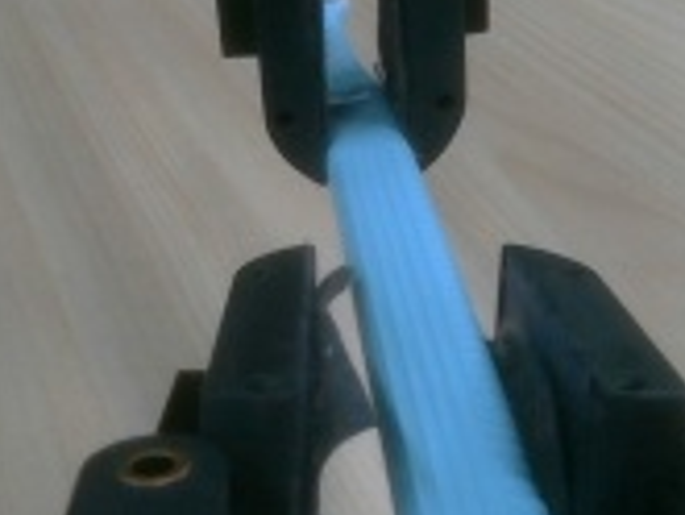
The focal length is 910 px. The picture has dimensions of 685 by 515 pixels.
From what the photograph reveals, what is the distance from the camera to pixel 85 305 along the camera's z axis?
213 millimetres

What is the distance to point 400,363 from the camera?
0.301 ft

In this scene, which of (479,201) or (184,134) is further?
(184,134)

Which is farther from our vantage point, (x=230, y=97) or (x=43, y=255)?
(x=230, y=97)

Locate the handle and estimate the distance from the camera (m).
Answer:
[454, 429], 0.084 m

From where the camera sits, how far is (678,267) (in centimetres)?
22.9

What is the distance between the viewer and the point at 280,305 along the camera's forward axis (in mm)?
86

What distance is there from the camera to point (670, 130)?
0.28 metres

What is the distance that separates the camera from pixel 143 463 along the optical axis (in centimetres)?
6.8

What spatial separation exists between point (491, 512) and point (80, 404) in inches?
5.23

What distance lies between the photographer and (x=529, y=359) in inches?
3.28

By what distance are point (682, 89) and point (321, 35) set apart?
20.8cm

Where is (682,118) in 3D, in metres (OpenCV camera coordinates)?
(0.106, -0.044, 0.284)

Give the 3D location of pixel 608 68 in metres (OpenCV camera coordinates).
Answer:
(0.090, -0.064, 0.307)

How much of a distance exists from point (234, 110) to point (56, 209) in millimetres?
67

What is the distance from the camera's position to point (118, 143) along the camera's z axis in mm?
264

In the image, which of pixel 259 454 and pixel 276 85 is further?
pixel 276 85
